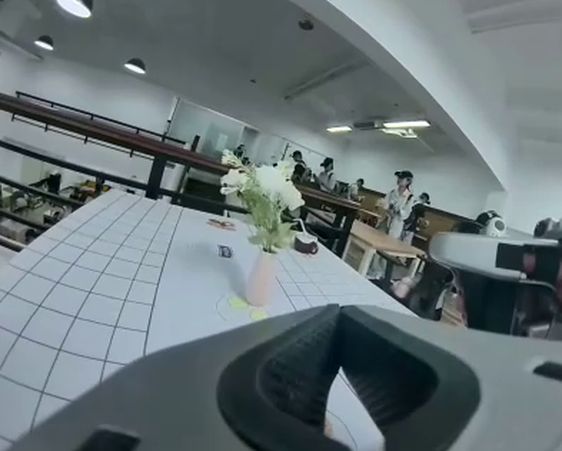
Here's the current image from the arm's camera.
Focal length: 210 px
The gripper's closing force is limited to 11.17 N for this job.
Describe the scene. A white table with a black grid pattern stands beside a dark railing, with white flowers in a pink vase and a few small items on it. Several people, some in caps, are in the background near a wooden table. The large room has white walls and ceiling lights, and a dark gripper is in the foreground.
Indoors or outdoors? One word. Indoors
How far off is the vase seen at column 260, row 278 from point column 345, row 65? 4.11 m or so.
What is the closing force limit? 11.17 N
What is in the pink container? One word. Flowers
Is it point column 349, row 9 or point column 466, row 86 that's closer to the camera? Point column 349, row 9.
What distance is the vase seen at column 260, row 278 from the camera at? About 0.47 m.
